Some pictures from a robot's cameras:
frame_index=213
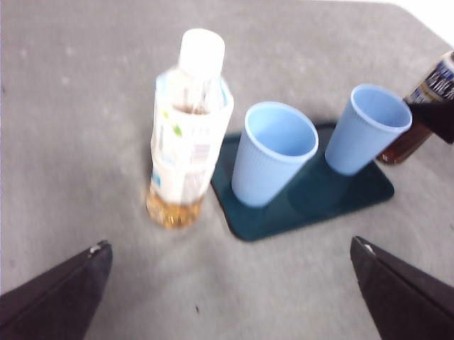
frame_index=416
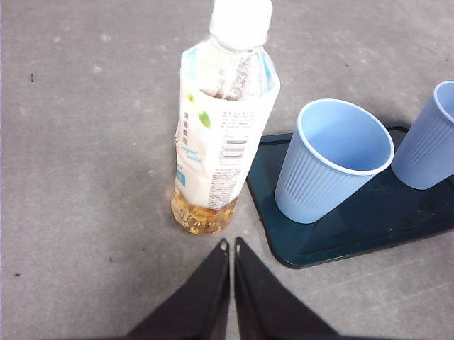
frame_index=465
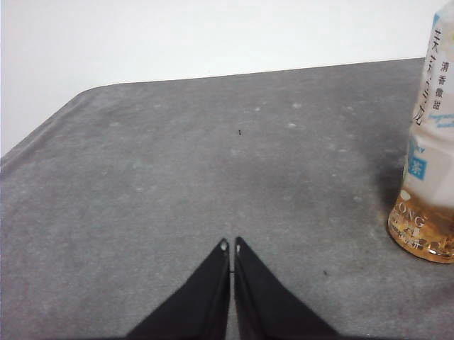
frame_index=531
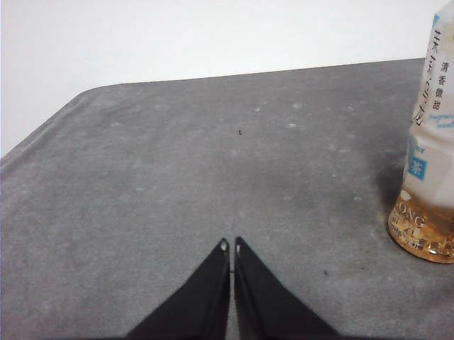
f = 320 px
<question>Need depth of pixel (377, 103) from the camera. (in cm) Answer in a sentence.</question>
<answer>That's 49.4 centimetres.</answer>
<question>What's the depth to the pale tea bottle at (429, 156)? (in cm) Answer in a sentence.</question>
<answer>The camera is 20.8 centimetres from the pale tea bottle at (429, 156).</answer>
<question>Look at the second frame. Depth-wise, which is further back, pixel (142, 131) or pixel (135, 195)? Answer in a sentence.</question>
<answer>Pixel (142, 131) is the more distant one.</answer>
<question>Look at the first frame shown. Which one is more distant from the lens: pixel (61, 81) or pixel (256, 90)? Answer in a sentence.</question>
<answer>The farther one is pixel (256, 90).</answer>
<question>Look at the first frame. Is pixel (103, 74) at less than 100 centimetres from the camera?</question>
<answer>yes</answer>
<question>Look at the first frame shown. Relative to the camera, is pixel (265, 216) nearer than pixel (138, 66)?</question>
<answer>yes</answer>
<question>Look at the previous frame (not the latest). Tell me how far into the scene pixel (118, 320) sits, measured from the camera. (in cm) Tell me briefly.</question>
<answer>Approximately 23.2 centimetres.</answer>
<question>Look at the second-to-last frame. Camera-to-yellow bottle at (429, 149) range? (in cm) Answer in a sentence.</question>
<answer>The camera is 20.6 centimetres from the yellow bottle at (429, 149).</answer>
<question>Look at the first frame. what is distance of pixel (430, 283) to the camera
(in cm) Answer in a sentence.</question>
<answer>It's 8.5 centimetres away.</answer>
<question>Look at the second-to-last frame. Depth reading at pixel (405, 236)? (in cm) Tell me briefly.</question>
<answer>Maybe 24.8 centimetres.</answer>
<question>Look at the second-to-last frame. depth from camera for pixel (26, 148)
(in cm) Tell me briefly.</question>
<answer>Roughly 48.1 centimetres.</answer>
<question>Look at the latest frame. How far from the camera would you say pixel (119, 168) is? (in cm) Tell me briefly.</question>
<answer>Somewhere near 41.0 centimetres.</answer>
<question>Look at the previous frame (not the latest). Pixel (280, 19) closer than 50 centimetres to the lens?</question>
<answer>no</answer>
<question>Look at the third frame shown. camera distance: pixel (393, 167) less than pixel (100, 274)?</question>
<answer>no</answer>
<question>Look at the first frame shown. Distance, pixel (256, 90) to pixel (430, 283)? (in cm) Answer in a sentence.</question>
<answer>I'd say 50.2 centimetres.</answer>
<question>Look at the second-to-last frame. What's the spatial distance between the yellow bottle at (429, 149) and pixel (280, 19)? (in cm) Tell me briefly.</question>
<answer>Around 50.0 centimetres, point to point.</answer>
